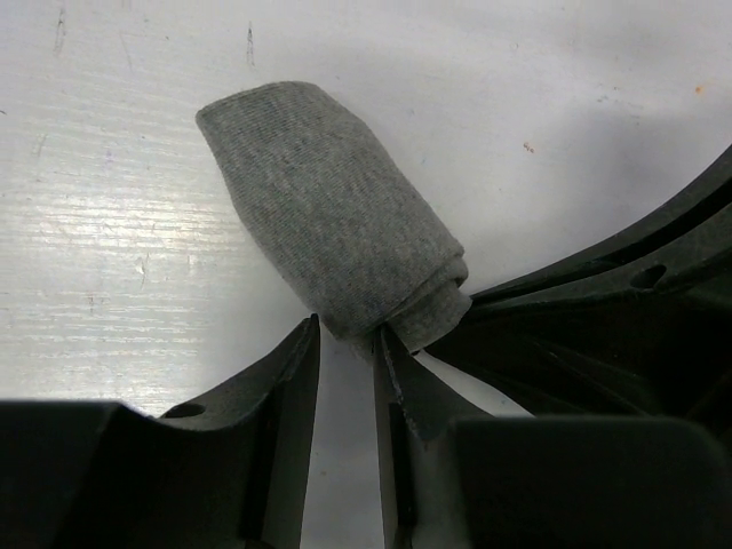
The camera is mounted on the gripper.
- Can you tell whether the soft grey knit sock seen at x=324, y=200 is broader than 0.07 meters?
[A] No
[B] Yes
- [A]
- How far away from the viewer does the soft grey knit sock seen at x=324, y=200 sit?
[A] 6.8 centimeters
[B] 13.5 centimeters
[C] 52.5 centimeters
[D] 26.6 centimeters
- [B]
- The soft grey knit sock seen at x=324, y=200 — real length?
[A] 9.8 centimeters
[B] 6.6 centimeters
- [A]
